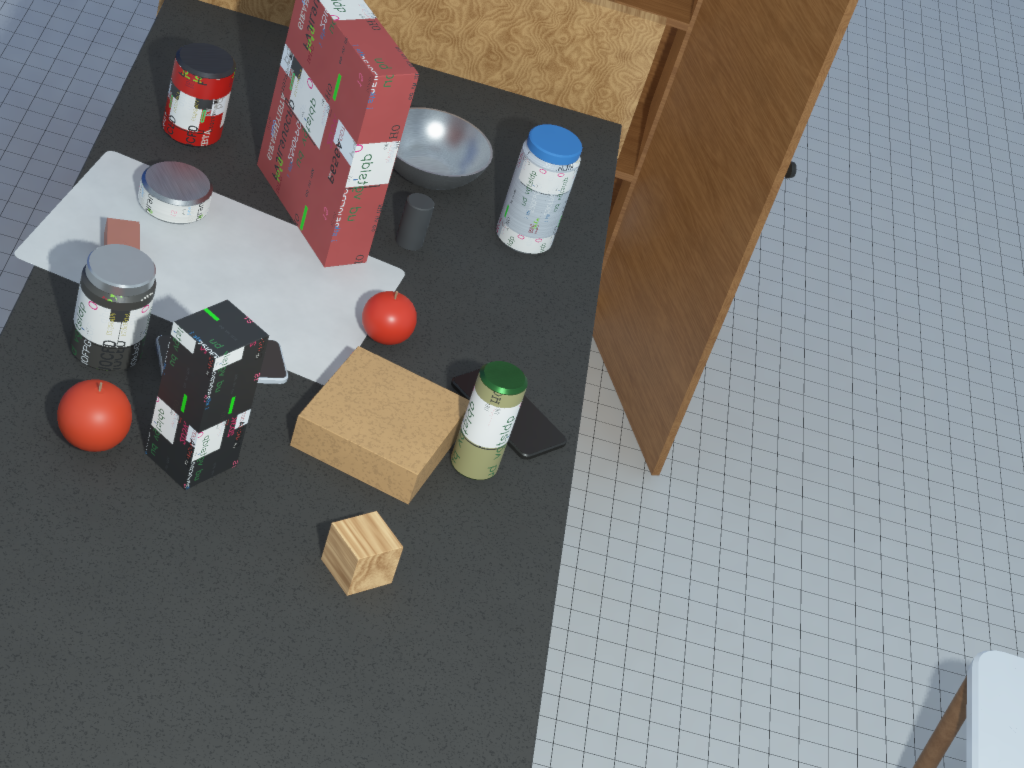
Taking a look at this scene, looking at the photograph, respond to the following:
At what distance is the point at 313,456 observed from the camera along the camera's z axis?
236.0 centimetres

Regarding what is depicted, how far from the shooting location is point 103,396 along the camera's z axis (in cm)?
224.4

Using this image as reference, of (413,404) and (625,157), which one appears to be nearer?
(413,404)

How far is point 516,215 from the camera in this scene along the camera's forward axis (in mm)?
2710

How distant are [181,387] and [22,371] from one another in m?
0.229

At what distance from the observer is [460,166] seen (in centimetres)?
283.6

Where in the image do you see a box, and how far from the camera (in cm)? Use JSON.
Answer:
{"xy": [336, 125], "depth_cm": 253.9}

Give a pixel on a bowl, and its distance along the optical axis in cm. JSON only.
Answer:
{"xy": [441, 150], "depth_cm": 285.1}

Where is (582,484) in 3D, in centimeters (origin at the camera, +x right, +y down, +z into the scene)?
(11.7, 16.7, 365.8)

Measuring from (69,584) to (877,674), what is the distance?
1.719 meters

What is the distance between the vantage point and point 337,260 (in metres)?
2.617

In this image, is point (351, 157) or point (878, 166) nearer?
point (351, 157)

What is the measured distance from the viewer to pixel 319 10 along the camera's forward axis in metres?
2.538

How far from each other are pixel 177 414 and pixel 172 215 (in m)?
0.427

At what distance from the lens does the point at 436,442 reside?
7.750ft

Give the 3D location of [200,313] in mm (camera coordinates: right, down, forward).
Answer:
(-311, -70, 2203)

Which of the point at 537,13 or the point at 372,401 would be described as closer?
the point at 372,401

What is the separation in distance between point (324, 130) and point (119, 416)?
0.494 m

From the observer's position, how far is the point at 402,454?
7.656ft
